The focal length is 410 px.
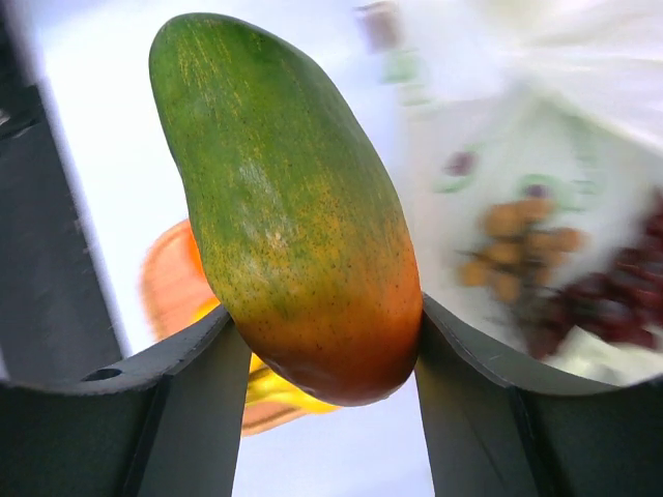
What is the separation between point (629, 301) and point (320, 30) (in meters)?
0.373

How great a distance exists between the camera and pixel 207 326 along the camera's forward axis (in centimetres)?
10.6

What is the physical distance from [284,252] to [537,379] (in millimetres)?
58

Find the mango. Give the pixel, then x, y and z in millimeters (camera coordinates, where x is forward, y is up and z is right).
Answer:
(290, 207), at (96, 9, -10)

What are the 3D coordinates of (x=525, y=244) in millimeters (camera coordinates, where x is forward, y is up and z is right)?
(369, 0, 172)

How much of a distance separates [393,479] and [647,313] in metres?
0.266

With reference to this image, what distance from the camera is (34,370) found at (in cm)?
38.7

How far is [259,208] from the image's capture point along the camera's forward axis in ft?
0.315

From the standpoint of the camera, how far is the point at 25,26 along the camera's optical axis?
40.5cm

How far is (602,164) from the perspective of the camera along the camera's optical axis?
0.370m

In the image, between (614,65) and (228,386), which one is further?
(614,65)

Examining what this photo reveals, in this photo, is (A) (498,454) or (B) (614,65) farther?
(B) (614,65)

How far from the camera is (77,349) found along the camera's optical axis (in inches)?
15.22

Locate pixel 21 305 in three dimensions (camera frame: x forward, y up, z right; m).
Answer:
(0.391, -0.059, -0.299)

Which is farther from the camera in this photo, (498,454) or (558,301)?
(558,301)

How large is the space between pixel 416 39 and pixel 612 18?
7.05 inches

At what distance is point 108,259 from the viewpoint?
391mm

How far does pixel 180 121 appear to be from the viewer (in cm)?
10.1
